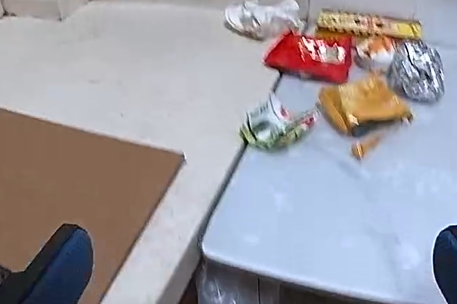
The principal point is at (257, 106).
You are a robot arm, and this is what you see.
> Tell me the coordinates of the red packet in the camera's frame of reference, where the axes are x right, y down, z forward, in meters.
(0.062, -0.065, 0.505)
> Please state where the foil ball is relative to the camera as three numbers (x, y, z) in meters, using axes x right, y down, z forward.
(0.175, -0.042, 0.443)
